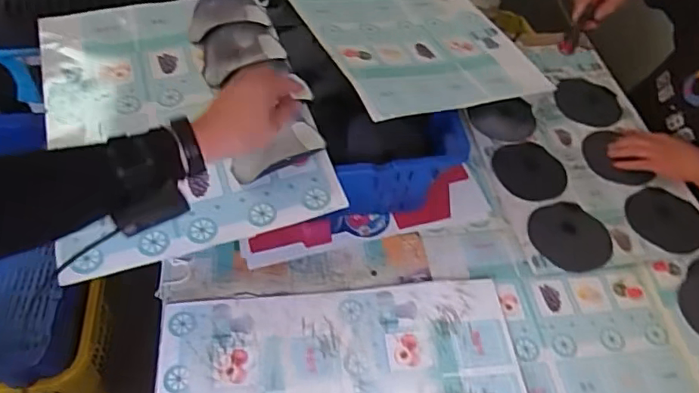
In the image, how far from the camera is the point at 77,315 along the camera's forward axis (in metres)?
1.08

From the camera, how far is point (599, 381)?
83.4 cm

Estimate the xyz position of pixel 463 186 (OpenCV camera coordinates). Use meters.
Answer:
(0.223, -0.020, 1.047)

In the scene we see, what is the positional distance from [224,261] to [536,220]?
1.889 ft

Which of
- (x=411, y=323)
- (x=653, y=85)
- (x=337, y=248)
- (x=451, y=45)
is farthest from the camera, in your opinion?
(x=653, y=85)

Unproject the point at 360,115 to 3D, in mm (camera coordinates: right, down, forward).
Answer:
(18, -131, 864)

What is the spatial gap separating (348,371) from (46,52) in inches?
28.40

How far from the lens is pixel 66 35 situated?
0.94 m

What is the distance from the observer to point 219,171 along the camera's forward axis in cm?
79.6

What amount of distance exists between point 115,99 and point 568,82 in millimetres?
999

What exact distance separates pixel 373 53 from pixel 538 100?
0.48 m

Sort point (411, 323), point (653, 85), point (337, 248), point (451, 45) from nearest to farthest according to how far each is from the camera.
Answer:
point (411, 323)
point (337, 248)
point (451, 45)
point (653, 85)

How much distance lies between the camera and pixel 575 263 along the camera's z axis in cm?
95.3

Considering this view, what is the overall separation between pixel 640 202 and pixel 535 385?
1.666ft

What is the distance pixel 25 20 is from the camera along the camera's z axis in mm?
1175

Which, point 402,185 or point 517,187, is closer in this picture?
point 402,185

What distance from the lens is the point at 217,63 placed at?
2.977ft

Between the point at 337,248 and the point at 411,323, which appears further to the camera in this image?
the point at 337,248

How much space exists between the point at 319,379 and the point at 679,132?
0.92 m

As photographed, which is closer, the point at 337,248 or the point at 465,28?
the point at 337,248

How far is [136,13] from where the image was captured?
3.229ft

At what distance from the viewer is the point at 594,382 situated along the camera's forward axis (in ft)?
2.73

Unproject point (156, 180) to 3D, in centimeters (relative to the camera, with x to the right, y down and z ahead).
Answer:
(-19.1, -1.6, 53.1)
